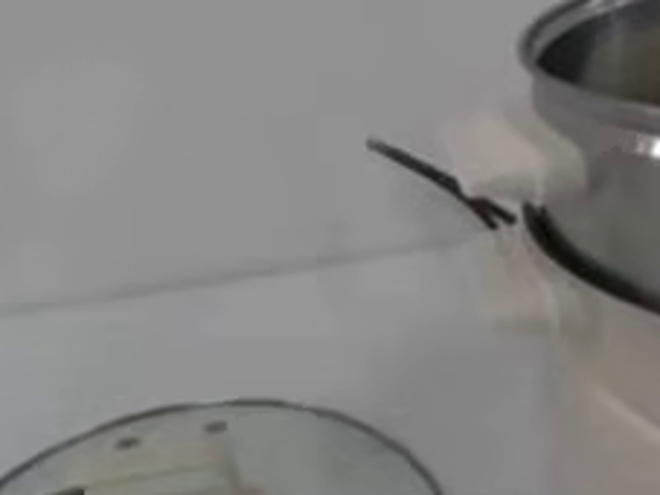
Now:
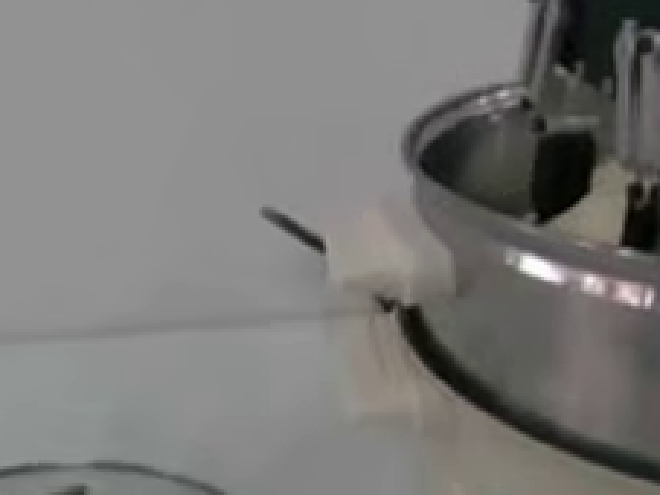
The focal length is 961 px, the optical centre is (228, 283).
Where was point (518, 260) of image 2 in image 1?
[650, 146]
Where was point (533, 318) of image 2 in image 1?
out of view
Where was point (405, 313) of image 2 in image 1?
[534, 217]
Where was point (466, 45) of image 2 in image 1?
out of view
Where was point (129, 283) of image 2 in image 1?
[242, 230]
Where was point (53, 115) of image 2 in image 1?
[157, 71]
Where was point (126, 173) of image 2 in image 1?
[231, 121]
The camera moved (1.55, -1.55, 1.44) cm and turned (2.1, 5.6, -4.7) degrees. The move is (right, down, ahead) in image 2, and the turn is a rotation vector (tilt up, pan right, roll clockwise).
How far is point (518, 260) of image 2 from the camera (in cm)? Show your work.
Same point in image 1: (650, 146)
Lens distortion: small
Without the rotation = (650, 146) rotated by (-2.1, -5.6, 4.7) degrees = (549, 216)
Disparity in y = 216 - 260 = -44 px
Pixels from centre = 216 - 283 = -67 px
Depth = (focal length * move down - pixels from centre * move ahead) / disparity = (961 * (-1.55) - (-67) * 1.44) / (-44) = (-1489.55 - (-96.48)) / (-44) = -1393.07 / (-44) = 31.7 cm
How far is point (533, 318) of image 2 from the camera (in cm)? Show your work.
Same point in image 1: out of view, so can't triangulate
Depth by eye ≈ 31.4 cm
